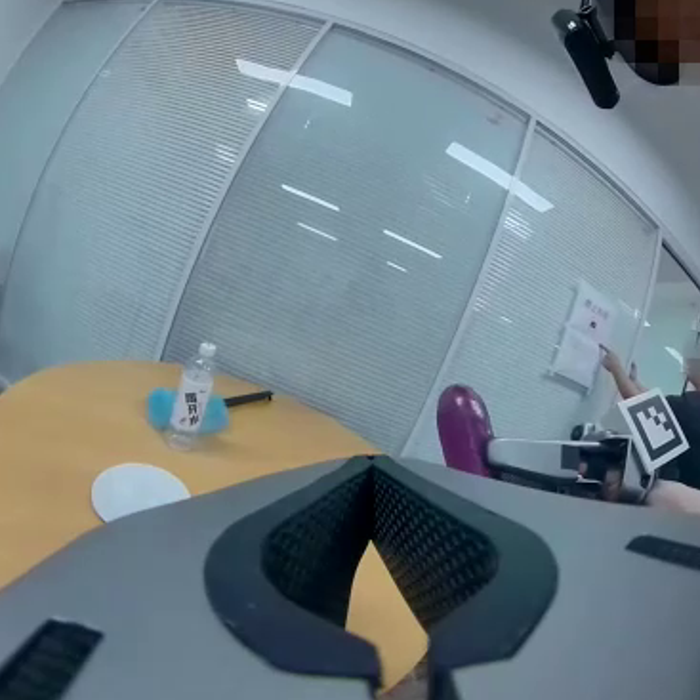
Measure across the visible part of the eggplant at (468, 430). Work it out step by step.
Real size ≈ 4.7 cm
Edge pixels: (437, 430), (491, 430)
Apparent size = 491 - 437 = 54 px
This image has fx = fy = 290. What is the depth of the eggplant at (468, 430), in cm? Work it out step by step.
Depth = focal length · real size / apparent size = 290 · 4.7 / 54 = 25.2 cm
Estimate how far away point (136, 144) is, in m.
0.990
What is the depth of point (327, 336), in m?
1.115
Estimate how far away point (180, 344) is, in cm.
105.2
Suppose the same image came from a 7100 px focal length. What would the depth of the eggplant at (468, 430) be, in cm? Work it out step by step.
Depth = focal length · real size / apparent size = 7100 · 4.7 / 54 = 618.0 cm
